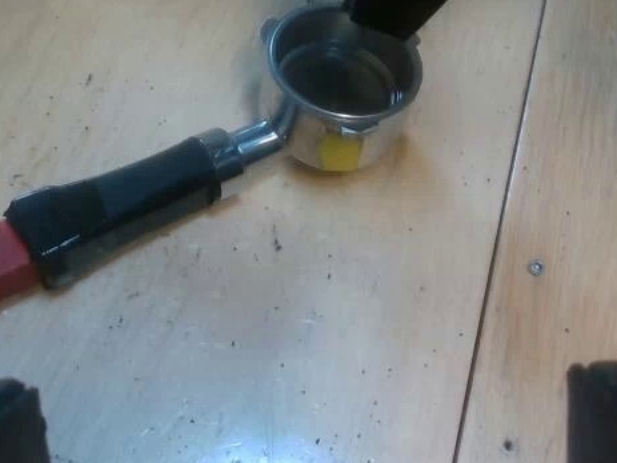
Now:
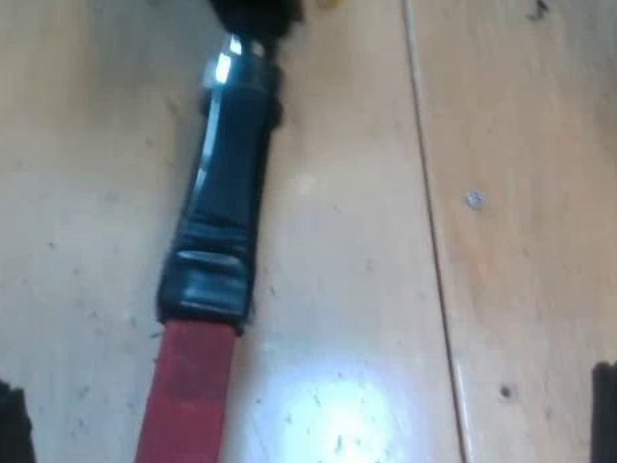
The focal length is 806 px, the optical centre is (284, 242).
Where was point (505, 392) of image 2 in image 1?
[507, 445]
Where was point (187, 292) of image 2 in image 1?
moved
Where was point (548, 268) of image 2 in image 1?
[581, 352]
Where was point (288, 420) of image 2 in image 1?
[302, 393]
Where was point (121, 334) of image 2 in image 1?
[184, 261]
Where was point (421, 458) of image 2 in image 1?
out of view
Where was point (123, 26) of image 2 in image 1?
[279, 9]
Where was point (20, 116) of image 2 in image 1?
[164, 49]
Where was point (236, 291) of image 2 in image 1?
moved
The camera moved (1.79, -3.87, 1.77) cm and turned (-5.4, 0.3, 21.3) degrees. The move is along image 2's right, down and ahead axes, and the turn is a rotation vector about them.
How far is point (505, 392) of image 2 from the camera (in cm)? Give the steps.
Same point in image 1: (507, 445)
Lens distortion: small
With the camera's turn undone = (507, 445) rotated by (5.4, -0.3, -21.3) degrees = (543, 275)
Parallax in y = 275 - 392 = -117 px
Pixels from centre = 275 - 242 = 33 px
Depth = (focal length * move down - pixels from centre * move ahead) / parallax = (806 * (-3.87) - 33 * 1.77) / (-117) = (-3119.22 - 58.41) / (-117) = -3177.63 / (-117) = 27.2 cm
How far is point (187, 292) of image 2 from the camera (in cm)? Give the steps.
Same point in image 1: it moved, so can't triangulate
Depth by eye: about 24.1 cm
